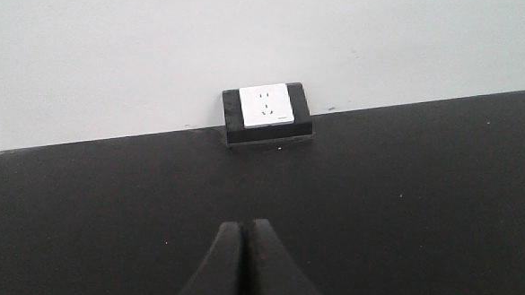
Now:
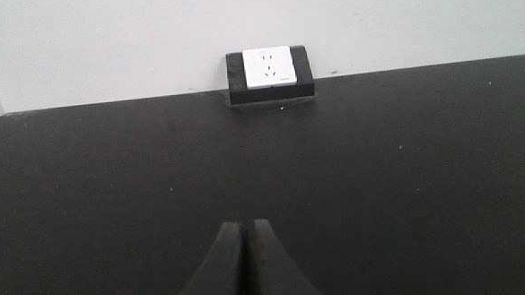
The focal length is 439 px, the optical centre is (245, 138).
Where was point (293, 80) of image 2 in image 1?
[291, 119]
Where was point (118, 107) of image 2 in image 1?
[113, 145]
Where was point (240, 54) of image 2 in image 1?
[236, 91]
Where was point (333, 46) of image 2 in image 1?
[331, 82]
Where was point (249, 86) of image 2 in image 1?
[246, 125]
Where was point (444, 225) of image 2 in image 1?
[449, 286]
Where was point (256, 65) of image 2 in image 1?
[253, 104]
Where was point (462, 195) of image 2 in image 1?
[466, 250]
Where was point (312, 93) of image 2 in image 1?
[310, 132]
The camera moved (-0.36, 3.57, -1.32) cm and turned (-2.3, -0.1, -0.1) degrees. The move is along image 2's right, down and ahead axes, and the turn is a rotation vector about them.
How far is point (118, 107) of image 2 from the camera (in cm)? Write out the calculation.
Same point in image 1: (113, 145)
Lens distortion: small
With the camera's turn undone = (113, 145) rotated by (2.3, 0.1, 0.1) degrees = (114, 127)
Parallax in y = 127 - 107 = 20 px
Pixels from centre = 127 - 138 = -11 px
Depth = (focal length * move down - pixels from centre * move ahead) / parallax = (439 * 3.57 - (-11) * (-1.32)) / 20 = (1567.23 - 14.52) / 20 = 1552.71 / 20 = 77.6 cm
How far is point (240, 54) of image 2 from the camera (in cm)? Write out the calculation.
Same point in image 1: (236, 91)
Lens distortion: small
With the camera's turn undone = (236, 91) rotated by (2.3, 0.1, 0.1) degrees = (237, 73)
Parallax in y = 73 - 54 = 19 px
Pixels from centre = 73 - 138 = -65 px
Depth = (focal length * move down - pixels from centre * move ahead) / parallax = (439 * 3.57 - (-65) * (-1.32)) / 19 = (1567.23 - 85.8) / 19 = 1481.43 / 19 = 78.0 cm
